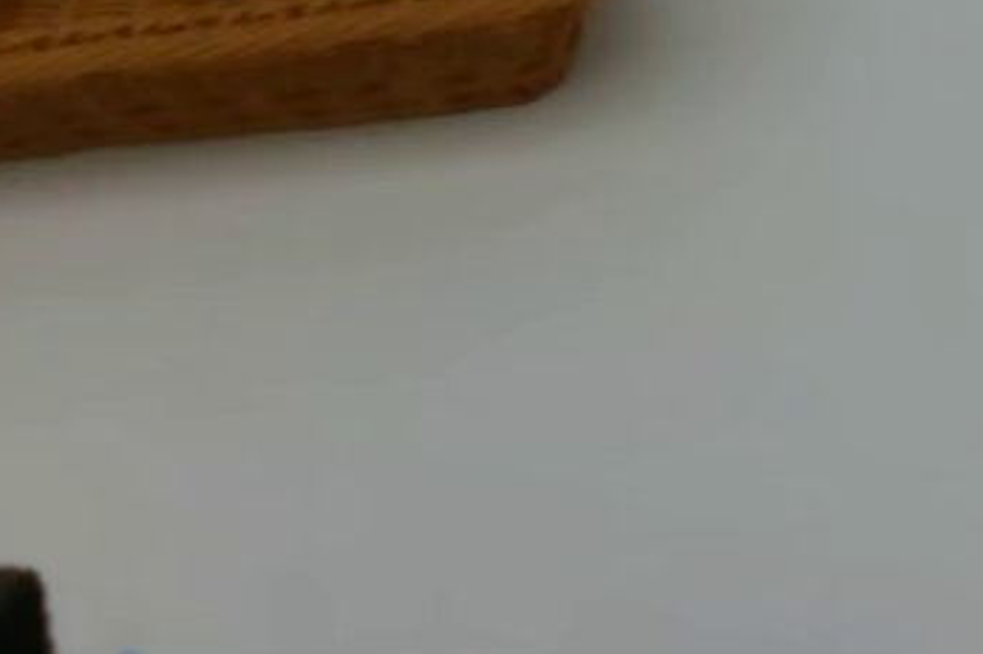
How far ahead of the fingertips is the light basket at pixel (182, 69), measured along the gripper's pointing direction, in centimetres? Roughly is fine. 39 cm ahead.
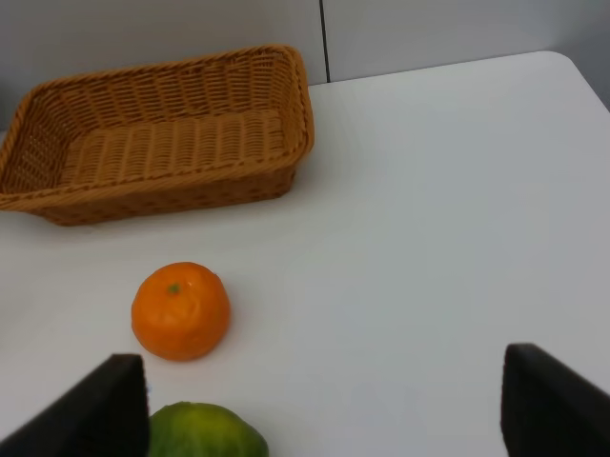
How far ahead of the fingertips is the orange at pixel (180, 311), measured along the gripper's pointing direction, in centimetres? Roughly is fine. 26 cm ahead.
